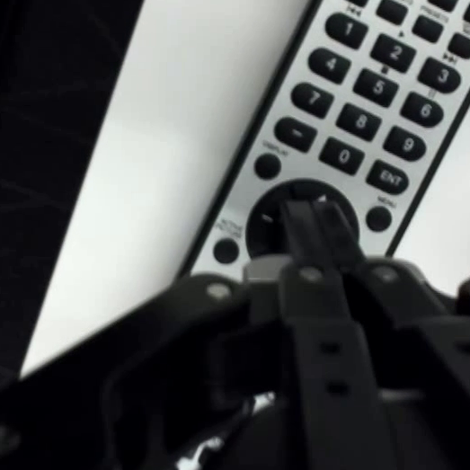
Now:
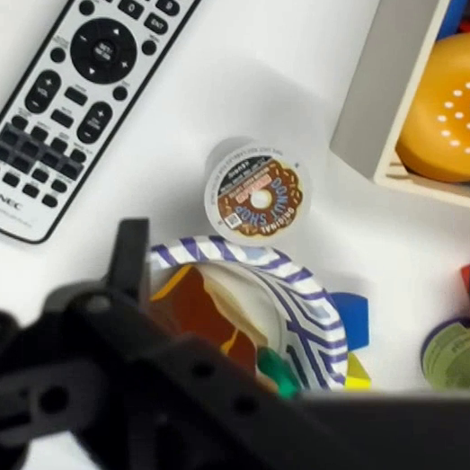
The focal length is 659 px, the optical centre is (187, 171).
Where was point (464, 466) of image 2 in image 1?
on the gripper
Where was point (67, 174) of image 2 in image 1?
hidden
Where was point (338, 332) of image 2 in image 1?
out of view
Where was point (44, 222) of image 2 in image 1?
out of view
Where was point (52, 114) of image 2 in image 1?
hidden
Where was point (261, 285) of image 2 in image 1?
out of view
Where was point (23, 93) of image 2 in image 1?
hidden
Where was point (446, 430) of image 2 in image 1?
on the gripper
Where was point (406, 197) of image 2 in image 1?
out of view
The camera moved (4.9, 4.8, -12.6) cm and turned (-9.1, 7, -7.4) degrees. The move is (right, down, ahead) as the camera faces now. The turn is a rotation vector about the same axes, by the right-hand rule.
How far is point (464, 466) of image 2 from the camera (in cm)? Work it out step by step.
In image 1: it moves with the camera, so can't triangulate
Estimated depth ≈ 8.3 cm
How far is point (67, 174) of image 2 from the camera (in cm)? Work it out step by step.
In image 1: hidden, so can't triangulate
Estimated depth ≈ 32.0 cm
